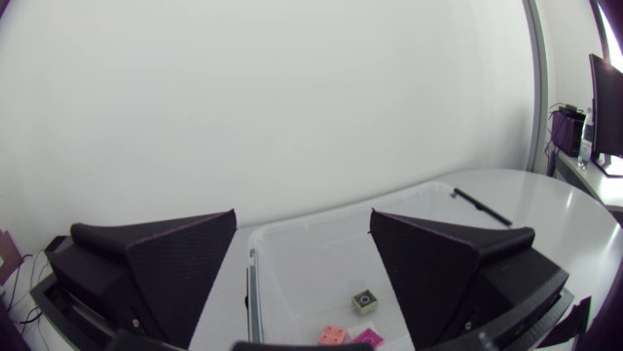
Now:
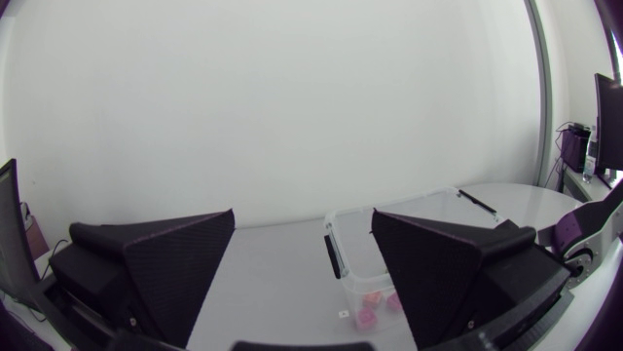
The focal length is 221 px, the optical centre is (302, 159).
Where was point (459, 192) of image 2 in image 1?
[455, 191]
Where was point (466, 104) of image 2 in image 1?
[450, 78]
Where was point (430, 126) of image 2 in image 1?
[407, 103]
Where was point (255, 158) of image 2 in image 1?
[189, 152]
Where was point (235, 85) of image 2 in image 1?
[161, 66]
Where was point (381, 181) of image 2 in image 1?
[347, 173]
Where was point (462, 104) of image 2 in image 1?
[445, 78]
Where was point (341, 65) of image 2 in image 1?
[289, 31]
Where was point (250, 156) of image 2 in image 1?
[183, 150]
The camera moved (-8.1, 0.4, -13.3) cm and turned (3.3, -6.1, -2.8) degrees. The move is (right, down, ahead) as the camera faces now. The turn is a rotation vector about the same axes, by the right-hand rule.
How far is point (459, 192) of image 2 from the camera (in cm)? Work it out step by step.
Same point in image 1: (455, 191)
Lens distortion: too large to triangulate
Depth by eye: about 35.4 cm
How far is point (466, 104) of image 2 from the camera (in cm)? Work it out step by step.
Same point in image 1: (450, 78)
Lens distortion: too large to triangulate
Depth by eye: about 65.2 cm
